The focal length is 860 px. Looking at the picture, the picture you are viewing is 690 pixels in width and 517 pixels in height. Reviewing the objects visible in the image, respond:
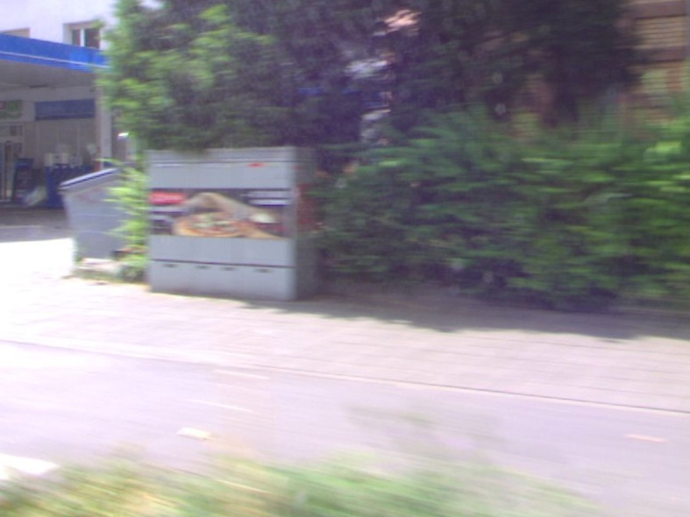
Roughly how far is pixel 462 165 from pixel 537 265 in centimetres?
117

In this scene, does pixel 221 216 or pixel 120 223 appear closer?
pixel 221 216

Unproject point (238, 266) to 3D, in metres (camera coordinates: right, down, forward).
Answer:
(-1.13, 0.08, 9.52)

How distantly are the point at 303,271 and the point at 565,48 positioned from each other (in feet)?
11.6

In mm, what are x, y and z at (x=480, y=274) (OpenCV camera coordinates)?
(1354, 155, 8564)

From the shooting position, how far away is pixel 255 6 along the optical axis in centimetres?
916

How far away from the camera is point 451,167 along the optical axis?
8262 millimetres

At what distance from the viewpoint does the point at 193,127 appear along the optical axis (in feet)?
31.3

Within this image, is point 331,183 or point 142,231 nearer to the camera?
point 331,183

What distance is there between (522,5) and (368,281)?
3264 millimetres

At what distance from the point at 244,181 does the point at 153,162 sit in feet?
4.19

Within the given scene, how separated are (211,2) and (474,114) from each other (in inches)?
147

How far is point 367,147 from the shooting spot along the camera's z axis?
8.82 m

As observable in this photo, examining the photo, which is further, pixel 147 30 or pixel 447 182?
pixel 147 30

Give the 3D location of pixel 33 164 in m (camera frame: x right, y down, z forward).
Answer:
(-11.65, -3.46, 33.62)

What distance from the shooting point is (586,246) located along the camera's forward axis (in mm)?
7768

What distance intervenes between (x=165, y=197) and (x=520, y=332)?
4.59 meters

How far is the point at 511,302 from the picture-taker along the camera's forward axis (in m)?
8.42

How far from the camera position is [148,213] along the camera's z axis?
10.4m

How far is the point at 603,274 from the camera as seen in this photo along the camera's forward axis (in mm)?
7742

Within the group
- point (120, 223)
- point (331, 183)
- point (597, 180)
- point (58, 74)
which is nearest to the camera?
point (597, 180)

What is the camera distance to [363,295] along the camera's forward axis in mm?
9294

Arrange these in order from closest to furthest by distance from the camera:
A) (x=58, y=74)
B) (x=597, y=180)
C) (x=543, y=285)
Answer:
1. (x=597, y=180)
2. (x=543, y=285)
3. (x=58, y=74)
